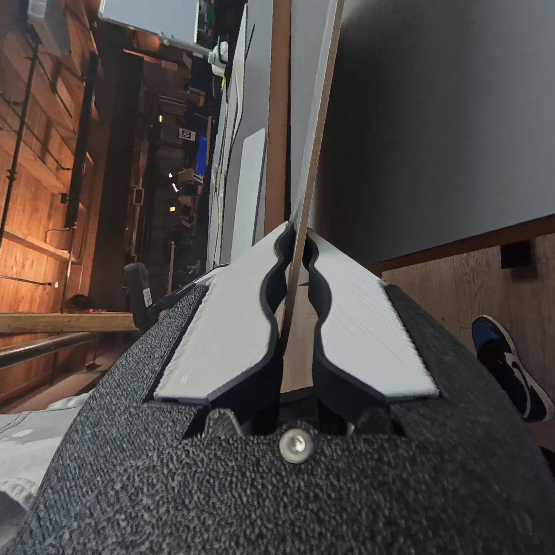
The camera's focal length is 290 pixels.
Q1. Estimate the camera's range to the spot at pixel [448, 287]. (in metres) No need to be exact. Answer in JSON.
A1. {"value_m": 0.98}

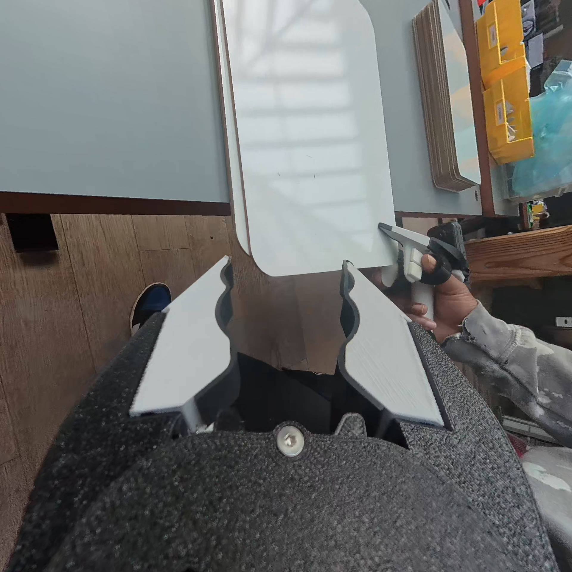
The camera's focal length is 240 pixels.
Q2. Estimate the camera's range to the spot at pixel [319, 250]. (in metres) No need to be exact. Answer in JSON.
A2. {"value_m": 0.22}

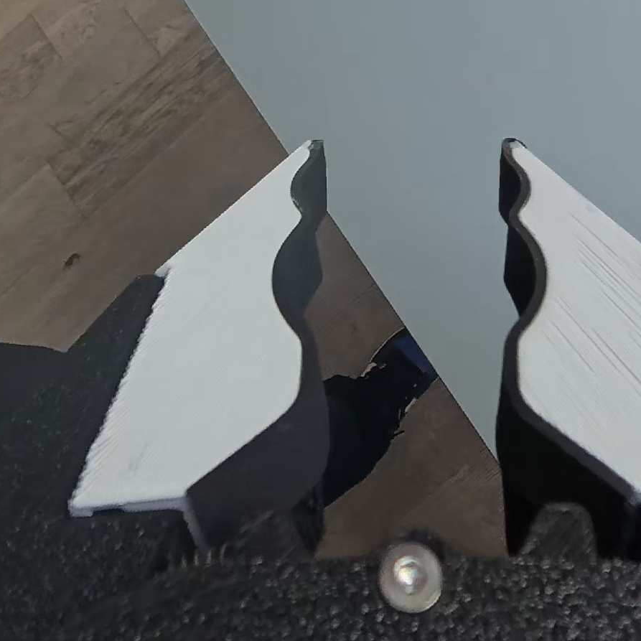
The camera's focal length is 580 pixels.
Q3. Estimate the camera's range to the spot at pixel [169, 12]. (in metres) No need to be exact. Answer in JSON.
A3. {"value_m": 1.19}

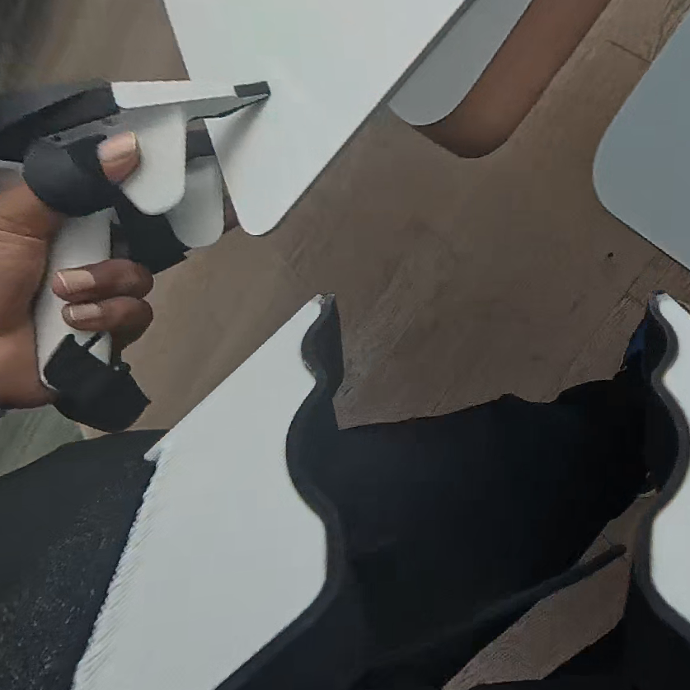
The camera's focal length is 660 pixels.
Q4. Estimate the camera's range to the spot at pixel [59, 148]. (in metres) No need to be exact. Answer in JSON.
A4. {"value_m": 0.32}

